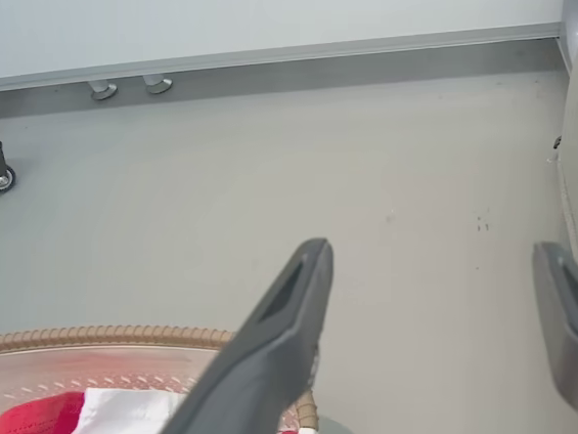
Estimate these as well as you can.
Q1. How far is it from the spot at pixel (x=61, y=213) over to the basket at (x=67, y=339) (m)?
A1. 0.355m

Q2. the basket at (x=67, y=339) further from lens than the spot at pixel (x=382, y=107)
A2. no

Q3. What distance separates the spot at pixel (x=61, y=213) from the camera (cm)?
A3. 66.6cm

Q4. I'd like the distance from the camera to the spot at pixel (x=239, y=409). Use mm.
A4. 75mm

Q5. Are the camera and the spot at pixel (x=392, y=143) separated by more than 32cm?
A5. yes

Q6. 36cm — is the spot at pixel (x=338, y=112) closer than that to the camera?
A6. no

